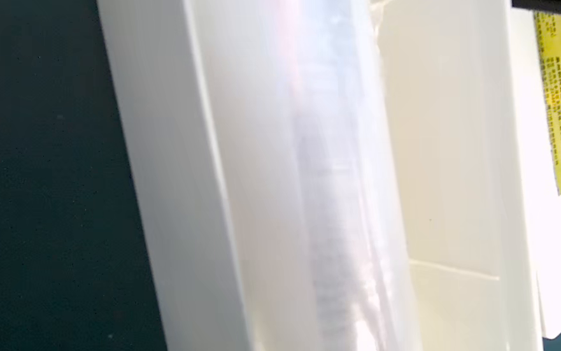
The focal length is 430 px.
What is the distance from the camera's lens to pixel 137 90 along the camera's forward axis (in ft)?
0.38

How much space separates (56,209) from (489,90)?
0.394 feet

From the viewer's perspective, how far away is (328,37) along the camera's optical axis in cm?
9.1

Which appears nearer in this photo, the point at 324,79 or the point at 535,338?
the point at 324,79

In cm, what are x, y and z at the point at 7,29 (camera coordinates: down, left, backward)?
(-3.3, 6.4, -11.5)

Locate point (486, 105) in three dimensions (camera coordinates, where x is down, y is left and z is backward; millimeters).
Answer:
(-19, -61, -117)

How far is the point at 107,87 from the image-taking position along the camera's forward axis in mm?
125

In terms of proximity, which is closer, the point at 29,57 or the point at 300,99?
the point at 300,99

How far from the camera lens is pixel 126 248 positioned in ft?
0.42

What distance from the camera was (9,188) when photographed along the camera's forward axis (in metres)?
0.12

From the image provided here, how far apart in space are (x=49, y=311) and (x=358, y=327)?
0.257 feet

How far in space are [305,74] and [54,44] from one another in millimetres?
69

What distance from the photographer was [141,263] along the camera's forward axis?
0.13 meters

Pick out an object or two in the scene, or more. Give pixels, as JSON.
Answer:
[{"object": "open cream dispenser", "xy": [144, 35]}, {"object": "plastic wrap roll", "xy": [330, 168]}]

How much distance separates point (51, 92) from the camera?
0.391 feet

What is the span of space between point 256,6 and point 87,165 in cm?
6.5

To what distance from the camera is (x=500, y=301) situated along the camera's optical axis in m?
0.12
